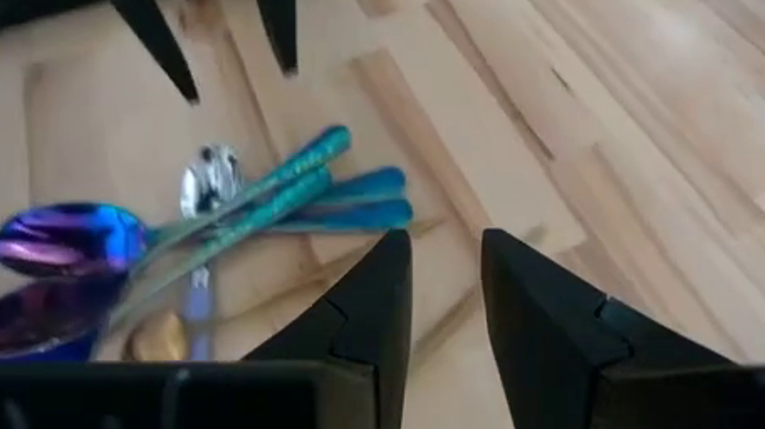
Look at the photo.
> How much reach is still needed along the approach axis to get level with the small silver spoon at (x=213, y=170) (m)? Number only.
0.186
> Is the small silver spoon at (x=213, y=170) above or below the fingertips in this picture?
above
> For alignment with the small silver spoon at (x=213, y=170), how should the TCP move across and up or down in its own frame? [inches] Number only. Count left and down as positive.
[+4.6, +2.3]
